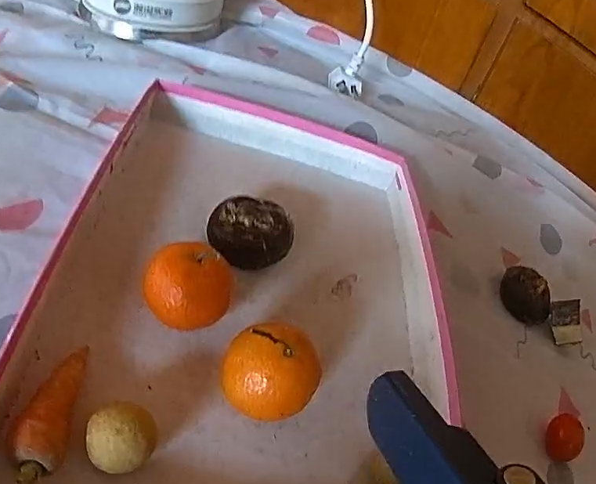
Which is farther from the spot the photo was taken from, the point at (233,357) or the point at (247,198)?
point at (247,198)
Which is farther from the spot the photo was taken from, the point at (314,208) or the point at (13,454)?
point at (314,208)
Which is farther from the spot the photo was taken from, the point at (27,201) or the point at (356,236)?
point at (356,236)
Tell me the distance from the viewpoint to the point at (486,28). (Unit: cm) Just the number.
48.7
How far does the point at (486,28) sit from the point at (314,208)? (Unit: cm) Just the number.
35.2
